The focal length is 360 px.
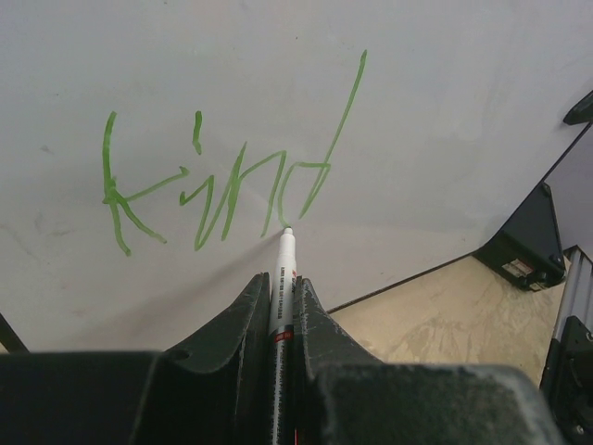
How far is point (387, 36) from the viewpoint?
0.13 metres

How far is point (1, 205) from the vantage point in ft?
0.34

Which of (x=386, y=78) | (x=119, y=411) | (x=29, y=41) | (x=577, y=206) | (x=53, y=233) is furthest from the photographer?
(x=577, y=206)

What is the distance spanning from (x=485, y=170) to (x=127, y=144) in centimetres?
24.2

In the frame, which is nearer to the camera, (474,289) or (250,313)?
(250,313)

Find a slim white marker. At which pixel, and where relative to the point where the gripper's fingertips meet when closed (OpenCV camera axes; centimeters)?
[283, 278], offset (0.1, -0.6, -2.0)

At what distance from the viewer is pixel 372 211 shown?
0.723 ft

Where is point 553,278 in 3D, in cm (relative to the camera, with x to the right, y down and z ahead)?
(34.5, 7.3, 49.2)

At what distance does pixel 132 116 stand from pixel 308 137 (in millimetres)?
66

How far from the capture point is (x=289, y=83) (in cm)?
12.4

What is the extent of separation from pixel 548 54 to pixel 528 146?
9.7 centimetres

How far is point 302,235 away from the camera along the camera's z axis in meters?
0.20

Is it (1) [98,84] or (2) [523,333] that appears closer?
(1) [98,84]

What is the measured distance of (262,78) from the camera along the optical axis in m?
0.12

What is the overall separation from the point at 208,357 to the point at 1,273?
4.01 inches

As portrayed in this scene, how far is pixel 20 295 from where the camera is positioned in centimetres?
13.2

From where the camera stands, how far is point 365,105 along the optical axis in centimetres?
15.0

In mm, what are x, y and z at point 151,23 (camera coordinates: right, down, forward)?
(-39, -52, 92)
